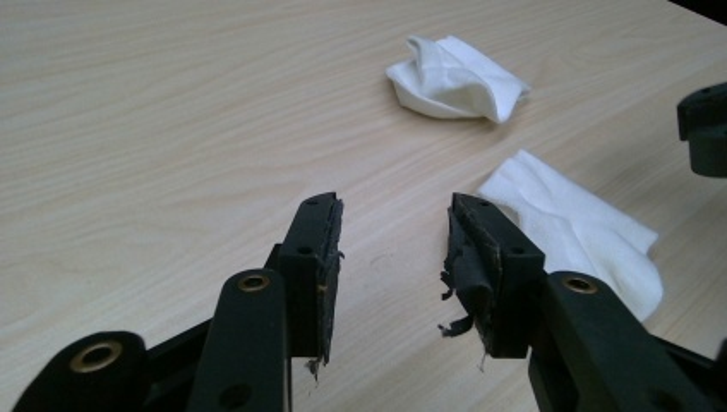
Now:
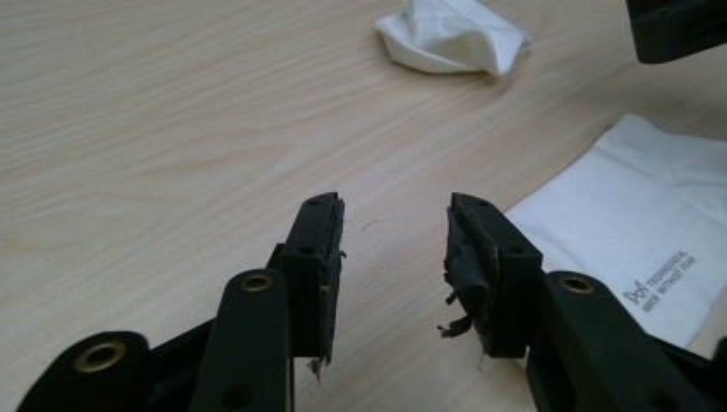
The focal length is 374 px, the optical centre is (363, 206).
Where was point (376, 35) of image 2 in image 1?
[387, 80]
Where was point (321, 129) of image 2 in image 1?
[335, 168]
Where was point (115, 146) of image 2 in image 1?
[150, 179]
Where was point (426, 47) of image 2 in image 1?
[432, 95]
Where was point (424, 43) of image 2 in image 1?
[430, 91]
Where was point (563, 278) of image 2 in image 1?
on the gripper
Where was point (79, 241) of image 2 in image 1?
[117, 265]
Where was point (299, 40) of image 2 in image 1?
[316, 84]
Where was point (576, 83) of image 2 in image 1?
[571, 130]
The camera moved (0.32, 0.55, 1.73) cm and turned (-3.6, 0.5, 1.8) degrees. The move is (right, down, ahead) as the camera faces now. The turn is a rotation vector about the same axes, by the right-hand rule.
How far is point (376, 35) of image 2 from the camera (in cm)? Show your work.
Match in image 1: (387, 80)
Lens distortion: small
Corrected for the turn = (387, 80) rotated by (3.6, -0.5, -1.8) degrees = (380, 53)
Shift in y = 53 - 35 = 18 px
Pixels from centre = 53 - 206 = -153 px
Depth = (focal length × move down - pixels from centre × move ahead) / shift = (374 × 0.55 - (-153) × 1.73) / 18 = (205.7 - (-264.69)) / 18 = 470.39 / 18 = 26.1 cm
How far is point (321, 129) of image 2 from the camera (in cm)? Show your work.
Match in image 1: (335, 168)
Lens distortion: small
Corrected for the turn = (335, 168) rotated by (3.6, -0.5, -1.8) degrees = (330, 145)
Shift in y = 145 - 129 = 16 px
Pixels from centre = 145 - 206 = -61 px
Depth = (focal length × move down - pixels from centre × move ahead) / shift = (374 × 0.55 - (-61) × 1.73) / 16 = (205.7 - (-105.53)) / 16 = 311.23 / 16 = 19.5 cm
